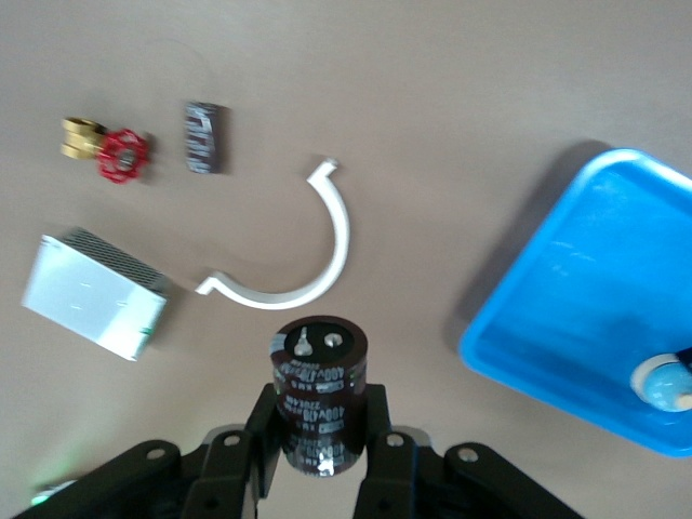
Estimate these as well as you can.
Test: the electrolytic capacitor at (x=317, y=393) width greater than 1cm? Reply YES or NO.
YES
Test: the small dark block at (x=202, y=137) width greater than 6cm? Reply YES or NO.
NO
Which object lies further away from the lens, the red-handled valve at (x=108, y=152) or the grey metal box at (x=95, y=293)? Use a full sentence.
Out of the red-handled valve at (x=108, y=152) and the grey metal box at (x=95, y=293), the one further from the camera is the grey metal box.
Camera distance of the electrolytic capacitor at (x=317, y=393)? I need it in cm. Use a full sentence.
The camera is separated from the electrolytic capacitor at (x=317, y=393) by 12.1cm.
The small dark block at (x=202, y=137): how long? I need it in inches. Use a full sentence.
Judging from the image, the small dark block at (x=202, y=137) is about 2.4in long.
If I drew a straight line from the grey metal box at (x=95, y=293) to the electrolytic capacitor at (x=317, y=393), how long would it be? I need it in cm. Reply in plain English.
Straight-line distance, the grey metal box at (x=95, y=293) to the electrolytic capacitor at (x=317, y=393): 40.7cm.
